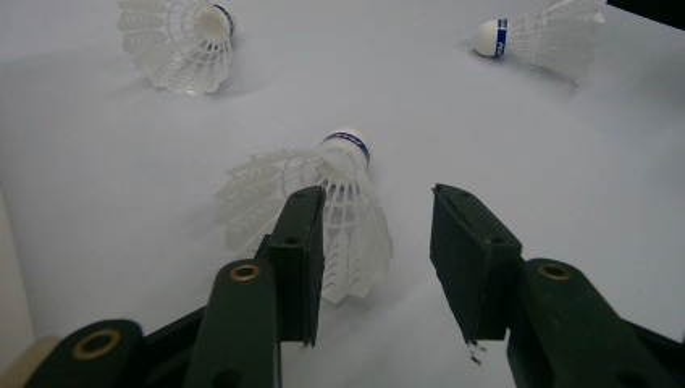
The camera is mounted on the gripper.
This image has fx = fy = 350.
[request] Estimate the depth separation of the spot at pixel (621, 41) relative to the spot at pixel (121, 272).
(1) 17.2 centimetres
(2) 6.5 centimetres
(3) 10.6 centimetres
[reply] 1
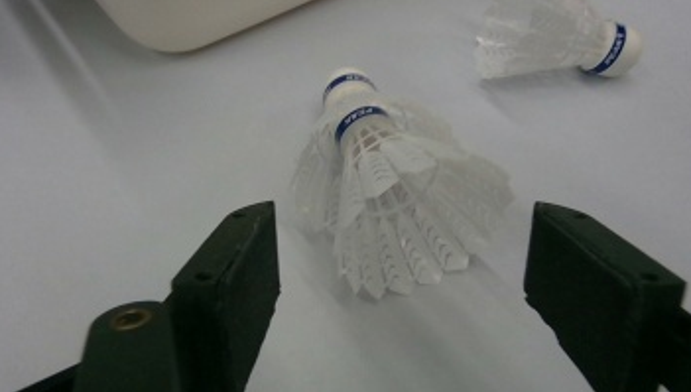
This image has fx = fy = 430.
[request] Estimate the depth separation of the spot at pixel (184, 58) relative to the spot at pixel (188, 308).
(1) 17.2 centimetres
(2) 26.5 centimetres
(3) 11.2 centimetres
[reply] 1
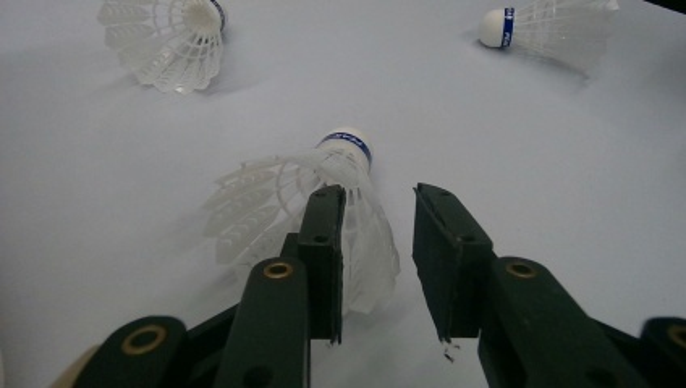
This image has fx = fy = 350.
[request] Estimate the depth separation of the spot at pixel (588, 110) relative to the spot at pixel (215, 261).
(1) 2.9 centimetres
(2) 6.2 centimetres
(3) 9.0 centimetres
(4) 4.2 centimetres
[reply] 3
